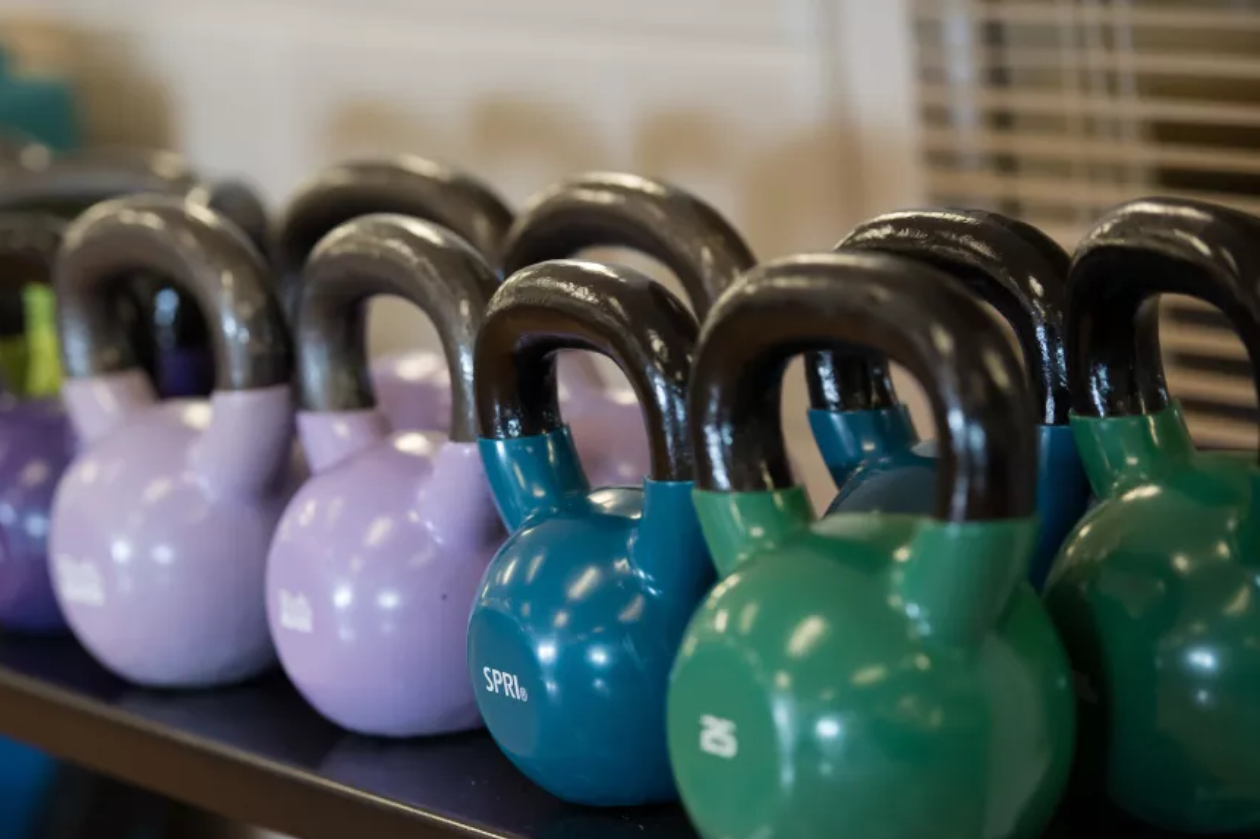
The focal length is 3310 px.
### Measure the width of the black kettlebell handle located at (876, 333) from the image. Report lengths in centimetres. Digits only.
10.9

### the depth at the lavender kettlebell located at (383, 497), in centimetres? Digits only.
131.5

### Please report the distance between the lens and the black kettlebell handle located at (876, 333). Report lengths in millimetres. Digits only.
1068

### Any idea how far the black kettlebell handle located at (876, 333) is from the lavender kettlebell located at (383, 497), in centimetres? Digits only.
30.1

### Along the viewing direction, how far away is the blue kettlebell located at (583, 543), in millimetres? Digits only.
1193

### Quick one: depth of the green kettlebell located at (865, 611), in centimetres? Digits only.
106.9

